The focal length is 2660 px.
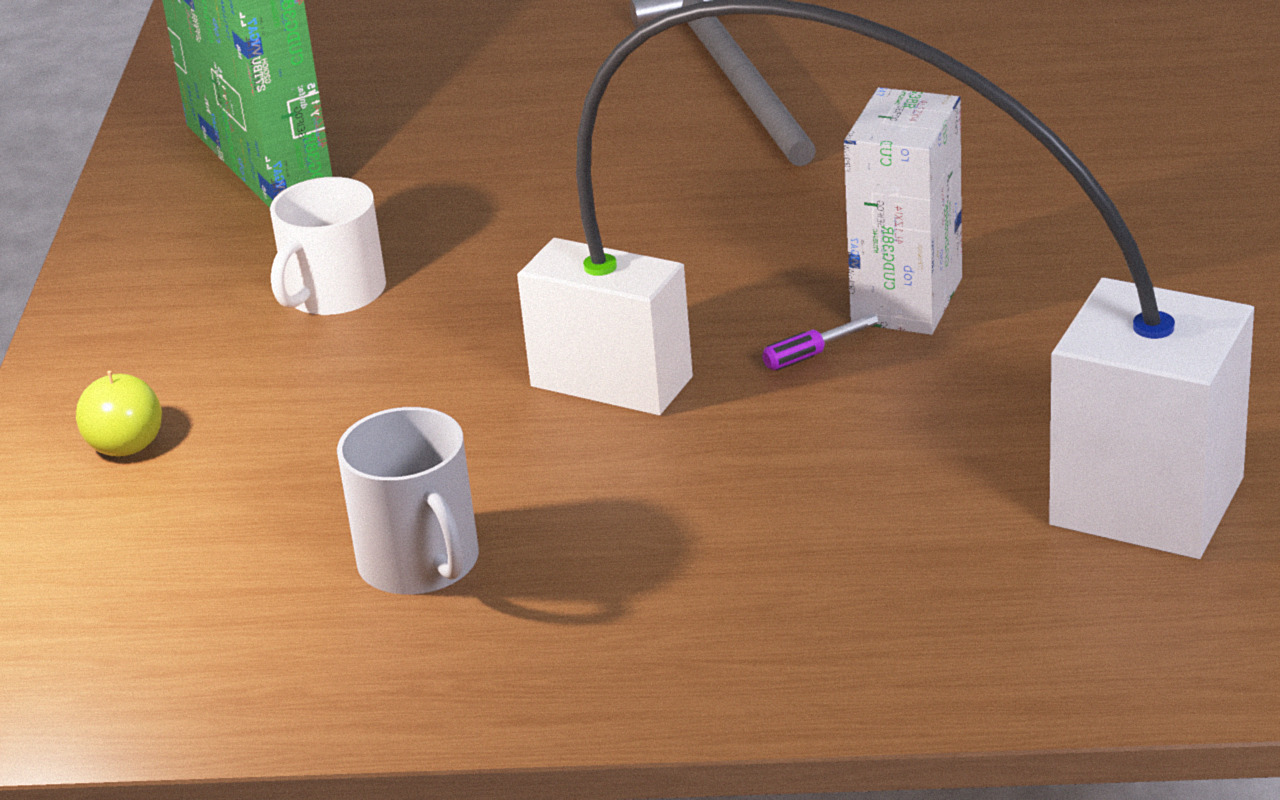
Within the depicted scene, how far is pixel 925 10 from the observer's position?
8.195 ft

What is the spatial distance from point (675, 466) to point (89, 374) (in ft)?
1.610

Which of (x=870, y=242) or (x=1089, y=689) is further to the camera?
(x=870, y=242)

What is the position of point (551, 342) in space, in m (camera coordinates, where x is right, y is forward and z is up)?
(-0.066, 1.987, 0.043)

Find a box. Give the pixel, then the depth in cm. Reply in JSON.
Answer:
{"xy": [904, 208], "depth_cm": 198.4}

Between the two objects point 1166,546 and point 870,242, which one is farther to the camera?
point 870,242

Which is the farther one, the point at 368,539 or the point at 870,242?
the point at 870,242

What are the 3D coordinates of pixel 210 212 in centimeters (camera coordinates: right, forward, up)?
(-36.9, 228.4, 16.1)

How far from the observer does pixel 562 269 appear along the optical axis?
1963 mm

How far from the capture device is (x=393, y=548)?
70.95 inches

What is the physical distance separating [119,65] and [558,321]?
2.136 meters

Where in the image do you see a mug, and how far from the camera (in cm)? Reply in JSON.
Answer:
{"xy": [326, 246], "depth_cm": 209.7}

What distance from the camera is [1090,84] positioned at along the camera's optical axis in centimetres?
235.3

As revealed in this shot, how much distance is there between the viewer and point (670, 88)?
240.8 centimetres

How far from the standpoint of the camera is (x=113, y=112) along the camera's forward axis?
2.453 meters

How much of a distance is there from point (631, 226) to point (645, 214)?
0.85 inches

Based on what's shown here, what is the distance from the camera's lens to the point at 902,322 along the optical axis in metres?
2.043

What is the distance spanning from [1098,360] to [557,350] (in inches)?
17.33

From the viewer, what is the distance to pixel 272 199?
2.265 meters
